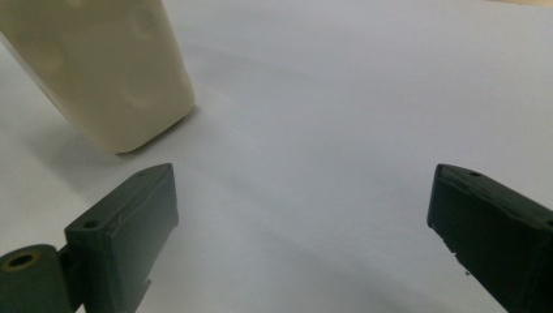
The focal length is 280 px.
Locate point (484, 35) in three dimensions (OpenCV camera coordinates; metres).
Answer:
(0.191, -0.111, 0.256)

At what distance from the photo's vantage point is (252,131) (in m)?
0.203

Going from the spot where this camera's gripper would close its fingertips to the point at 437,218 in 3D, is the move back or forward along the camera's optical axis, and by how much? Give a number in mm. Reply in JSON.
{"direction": "back", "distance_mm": 24}

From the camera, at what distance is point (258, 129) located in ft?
0.667

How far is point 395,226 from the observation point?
14.1cm

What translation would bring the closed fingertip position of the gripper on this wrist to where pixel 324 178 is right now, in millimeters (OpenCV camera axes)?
(20, 4, 55)

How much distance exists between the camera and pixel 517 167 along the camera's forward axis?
0.156 meters

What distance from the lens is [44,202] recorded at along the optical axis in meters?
0.179

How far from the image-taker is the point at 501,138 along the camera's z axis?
17.1 centimetres

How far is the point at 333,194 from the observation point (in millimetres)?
158

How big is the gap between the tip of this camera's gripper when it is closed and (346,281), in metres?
0.054

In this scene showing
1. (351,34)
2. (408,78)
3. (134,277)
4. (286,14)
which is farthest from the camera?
(286,14)

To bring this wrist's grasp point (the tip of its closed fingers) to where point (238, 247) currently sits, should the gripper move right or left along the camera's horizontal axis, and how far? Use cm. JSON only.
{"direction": "left", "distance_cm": 2.8}

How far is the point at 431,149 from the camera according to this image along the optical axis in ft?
0.564

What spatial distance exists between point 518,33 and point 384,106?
16.4cm

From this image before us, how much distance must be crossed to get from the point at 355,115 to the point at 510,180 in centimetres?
9.6

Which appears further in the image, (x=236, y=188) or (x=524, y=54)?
(x=524, y=54)

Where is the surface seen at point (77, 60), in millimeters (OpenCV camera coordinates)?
(-103, -50, 146)

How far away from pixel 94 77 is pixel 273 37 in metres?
0.196

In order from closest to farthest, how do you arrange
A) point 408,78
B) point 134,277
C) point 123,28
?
point 134,277
point 123,28
point 408,78

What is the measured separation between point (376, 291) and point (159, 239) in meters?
0.094

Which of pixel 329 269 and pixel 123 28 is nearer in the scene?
pixel 329 269

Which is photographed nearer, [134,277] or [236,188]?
[134,277]

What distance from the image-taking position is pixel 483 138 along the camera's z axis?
173 mm

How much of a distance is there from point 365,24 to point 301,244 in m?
0.257

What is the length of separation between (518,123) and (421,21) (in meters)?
0.162

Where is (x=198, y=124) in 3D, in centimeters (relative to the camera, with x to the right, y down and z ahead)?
(-5.8, -2.5, 21.5)
